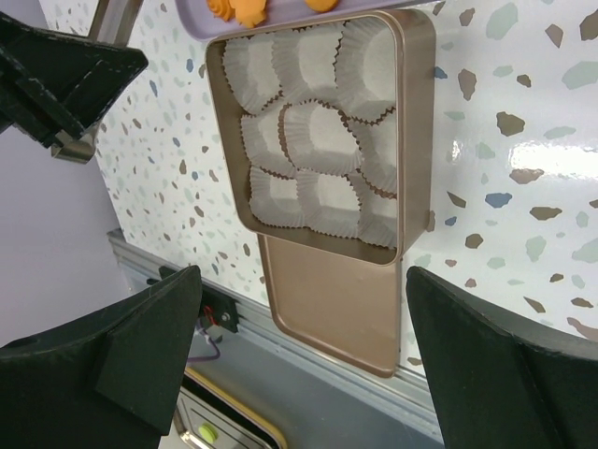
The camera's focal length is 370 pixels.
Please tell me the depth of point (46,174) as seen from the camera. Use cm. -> 67.0
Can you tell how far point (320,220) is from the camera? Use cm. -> 37.7
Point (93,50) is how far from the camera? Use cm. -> 25.0
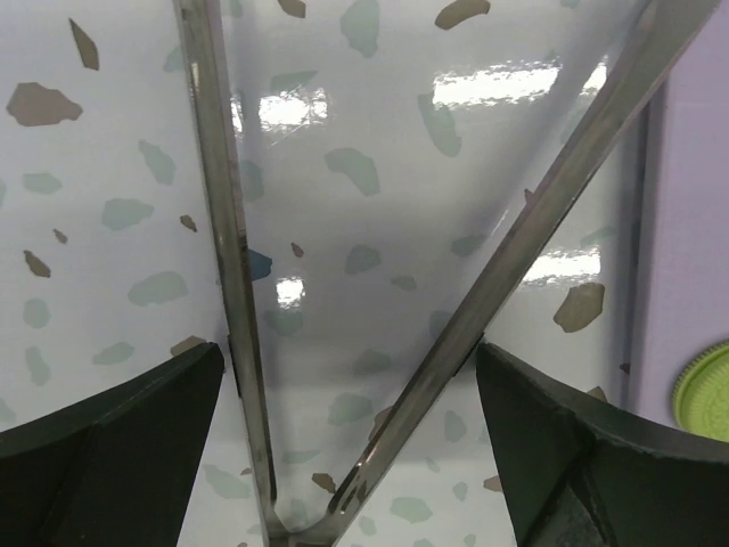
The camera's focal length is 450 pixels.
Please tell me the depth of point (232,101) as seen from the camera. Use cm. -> 12.4
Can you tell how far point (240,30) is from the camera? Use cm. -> 11.7
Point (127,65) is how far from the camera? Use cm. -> 12.1
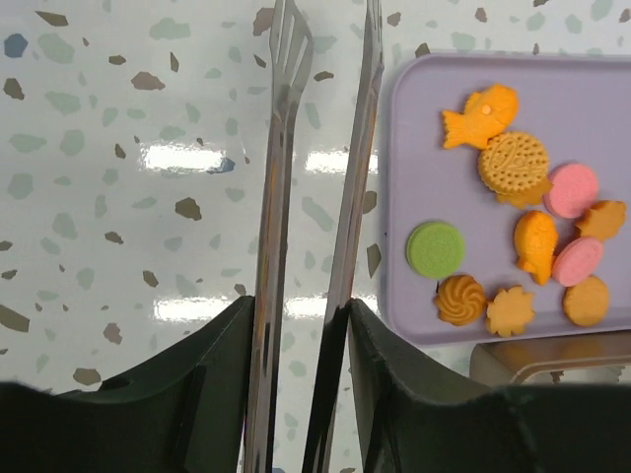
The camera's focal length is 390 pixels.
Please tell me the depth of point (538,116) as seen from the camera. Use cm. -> 29.7
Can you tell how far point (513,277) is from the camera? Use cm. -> 31.7
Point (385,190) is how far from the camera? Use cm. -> 29.2
